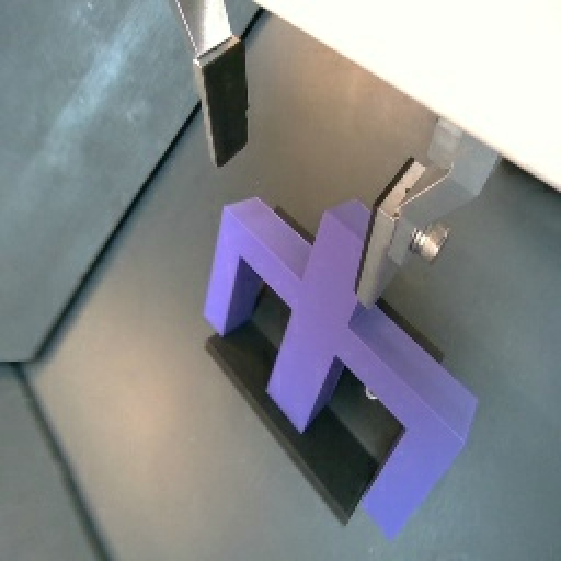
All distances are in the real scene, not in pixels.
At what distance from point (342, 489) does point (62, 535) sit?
21.4 centimetres

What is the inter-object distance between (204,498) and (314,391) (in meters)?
0.115

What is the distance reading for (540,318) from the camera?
210 millimetres

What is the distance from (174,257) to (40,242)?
4.73 inches

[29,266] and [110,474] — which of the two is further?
[29,266]

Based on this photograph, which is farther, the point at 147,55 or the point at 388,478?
the point at 147,55

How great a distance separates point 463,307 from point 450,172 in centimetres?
15.8

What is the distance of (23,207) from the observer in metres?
0.294

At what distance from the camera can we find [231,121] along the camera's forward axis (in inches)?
6.23

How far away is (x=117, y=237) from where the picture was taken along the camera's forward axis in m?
0.326

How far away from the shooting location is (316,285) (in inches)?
6.97

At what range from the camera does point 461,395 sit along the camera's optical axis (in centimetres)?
16.4

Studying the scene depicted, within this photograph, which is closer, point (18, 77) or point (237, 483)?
point (237, 483)

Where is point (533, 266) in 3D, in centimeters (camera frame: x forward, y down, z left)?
(21.7, -0.7, -16.6)

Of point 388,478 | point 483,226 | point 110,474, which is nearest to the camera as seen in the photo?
point 388,478

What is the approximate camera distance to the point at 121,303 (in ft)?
1.006

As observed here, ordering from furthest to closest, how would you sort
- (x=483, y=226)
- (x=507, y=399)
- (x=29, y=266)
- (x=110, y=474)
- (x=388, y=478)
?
(x=29, y=266) > (x=110, y=474) > (x=483, y=226) > (x=507, y=399) > (x=388, y=478)

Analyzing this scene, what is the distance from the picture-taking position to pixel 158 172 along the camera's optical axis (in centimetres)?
32.9

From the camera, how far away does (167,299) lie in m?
0.294

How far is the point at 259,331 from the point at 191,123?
17.5 centimetres

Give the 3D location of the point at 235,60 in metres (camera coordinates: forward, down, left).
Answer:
(0.144, -0.070, 0.016)

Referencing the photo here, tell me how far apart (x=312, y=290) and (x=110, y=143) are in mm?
231

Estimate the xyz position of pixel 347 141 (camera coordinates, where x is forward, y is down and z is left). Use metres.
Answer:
(0.277, -0.084, -0.059)
